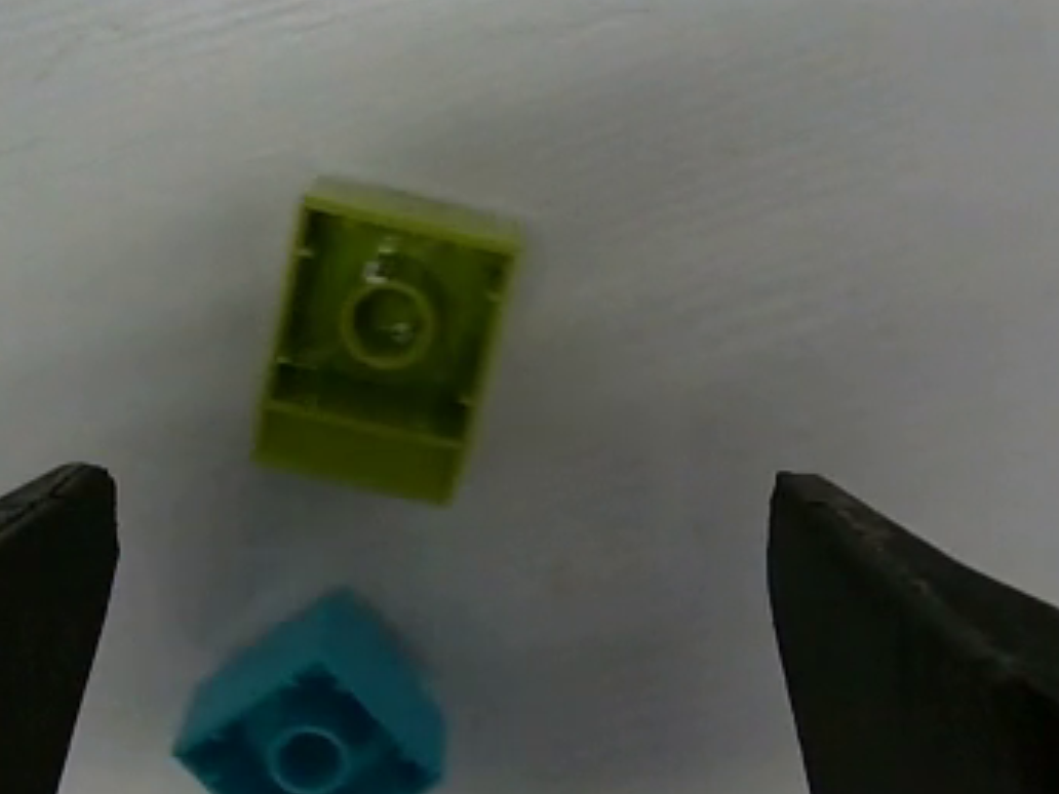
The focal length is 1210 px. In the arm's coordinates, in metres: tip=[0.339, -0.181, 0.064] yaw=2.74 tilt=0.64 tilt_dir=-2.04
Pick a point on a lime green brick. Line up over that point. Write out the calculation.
Lime green brick: at (395, 290)
Spot straight below the gripper: (434, 427)
Offset right in the image ≈ -0.004 m
Offset up in the image ≈ 0.020 m
Image right, in the arm's axes = (cos(yaw), sin(yaw)) = (cos(2.74), sin(2.74)) = (-0.920, 0.391)
Image up, in the arm's axes = (-sin(yaw), cos(yaw)) = (-0.391, -0.920)
Move = offset right · image right + offset up · image up = -0.004 · (-0.920, 0.391) + 0.020 · (-0.391, -0.920) = (-0.004, -0.020) m
Goal = tip + move = (0.339, -0.181) + (-0.004, -0.020) = (0.335, -0.201) m
Distance to move = √((-0.004)² + (-0.020)²) = 0.02040 m
Lined up before the move (within 0.02 m)? 0.02040 ≥ 0.02, so no
